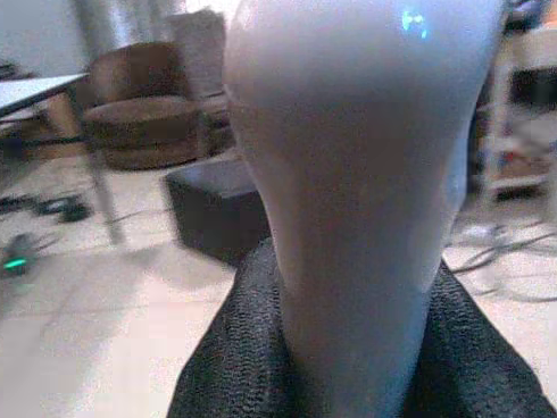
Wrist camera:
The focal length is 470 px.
Query: what depth is the broom handle located at (368, 160) at
Round it.
Result: ~7 cm.
Query: How far is the broom handle located at (368, 160) located from the point at (398, 385)? Round it.
Result: ~3 cm.
Query: So how far away from us is the point at (385, 138) in this picture? Round it.
Result: ~6 cm.
Query: For the log: distance between the point at (405, 353) and the point at (373, 403)? Round it.
Result: ~1 cm.
